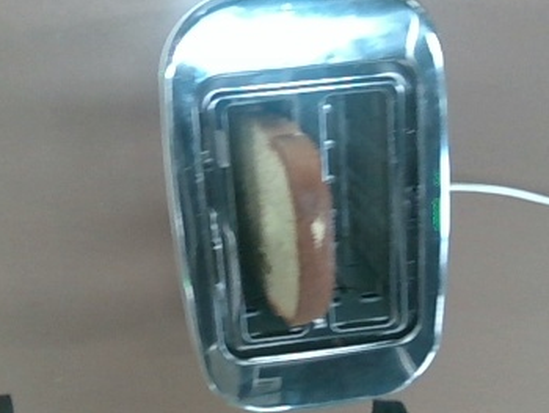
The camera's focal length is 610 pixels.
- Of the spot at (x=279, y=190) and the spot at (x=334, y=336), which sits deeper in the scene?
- The spot at (x=334, y=336)
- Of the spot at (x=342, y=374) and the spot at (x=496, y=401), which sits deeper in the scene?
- The spot at (x=496, y=401)
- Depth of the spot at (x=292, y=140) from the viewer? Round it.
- About 12in
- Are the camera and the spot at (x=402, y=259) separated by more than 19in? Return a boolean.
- False
